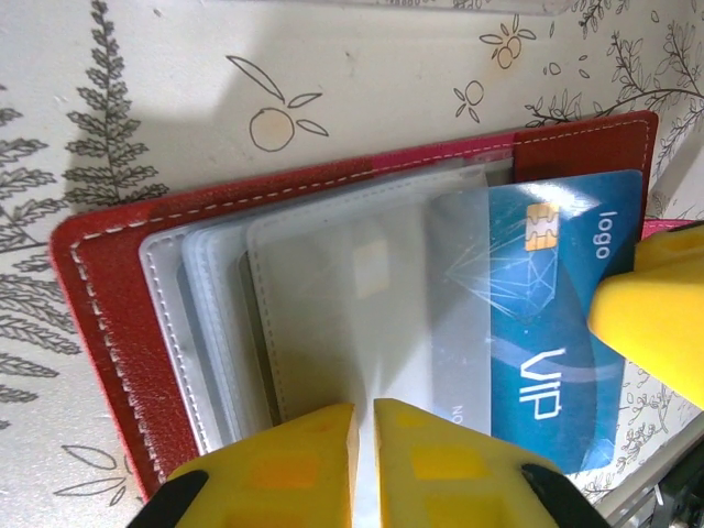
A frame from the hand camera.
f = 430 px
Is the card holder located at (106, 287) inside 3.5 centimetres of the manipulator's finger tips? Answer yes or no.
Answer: no
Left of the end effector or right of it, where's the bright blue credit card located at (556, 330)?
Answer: right
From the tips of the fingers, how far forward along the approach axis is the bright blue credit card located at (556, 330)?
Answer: 22 millimetres
